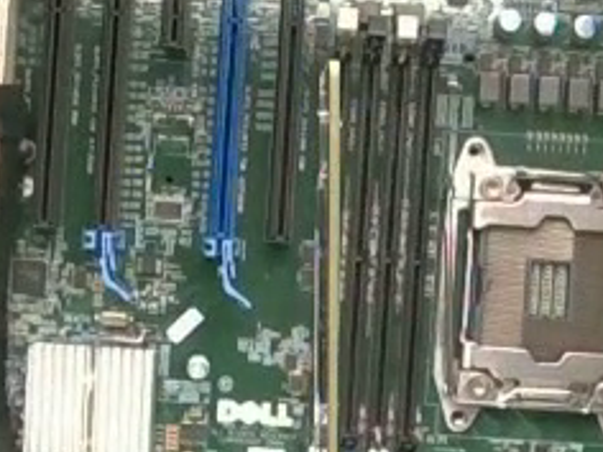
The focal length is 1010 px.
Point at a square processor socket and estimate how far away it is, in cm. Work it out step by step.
Position in the image: (548, 251)
Edge pixels: (540, 408), (552, 171)
Size in the image = sqrt((552 - 540)^2 + (408 - 171)^2) = 237 px
True size: about 8.3 cm
Distance from the camera = focal length * true size / size in the image = 1010 * 8.3 / 237 = 35.4 cm
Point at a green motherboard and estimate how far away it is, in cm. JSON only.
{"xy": [376, 21], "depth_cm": 33.6}
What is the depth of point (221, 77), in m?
0.345
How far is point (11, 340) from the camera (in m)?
0.355
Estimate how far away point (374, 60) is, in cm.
34.8
